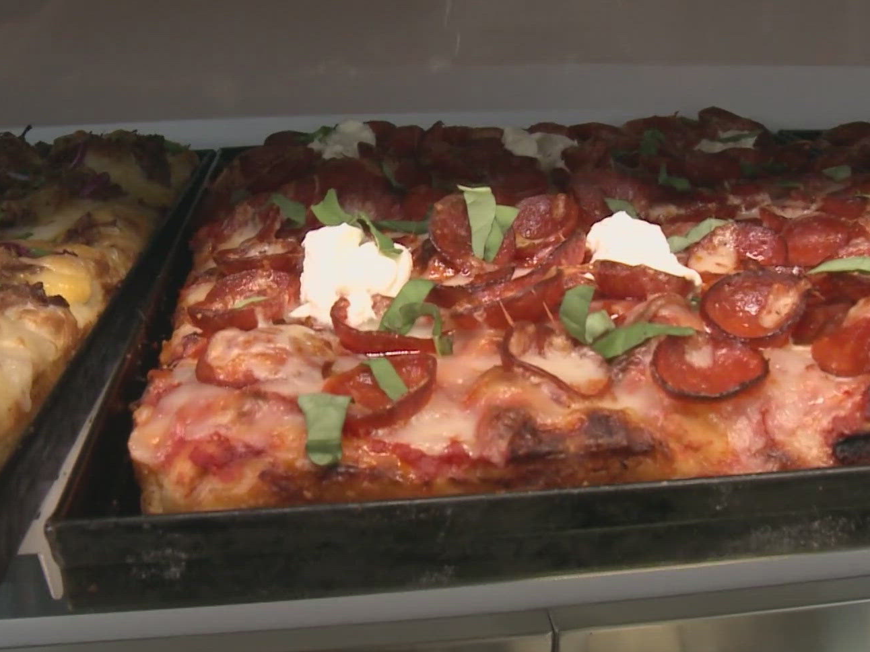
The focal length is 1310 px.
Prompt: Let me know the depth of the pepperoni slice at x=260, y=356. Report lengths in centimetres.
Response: 37.2 cm.

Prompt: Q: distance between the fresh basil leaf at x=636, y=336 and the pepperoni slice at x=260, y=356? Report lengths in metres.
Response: 0.107 m.

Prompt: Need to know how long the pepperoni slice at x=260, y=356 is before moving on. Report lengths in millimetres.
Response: 39 mm.

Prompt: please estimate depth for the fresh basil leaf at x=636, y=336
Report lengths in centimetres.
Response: 37.6 cm.

